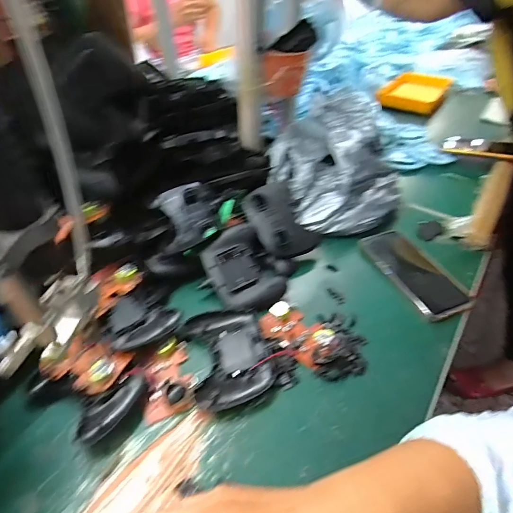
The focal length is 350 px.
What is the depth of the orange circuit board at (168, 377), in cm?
38.5
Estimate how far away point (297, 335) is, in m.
0.422
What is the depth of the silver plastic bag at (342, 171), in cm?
58.1
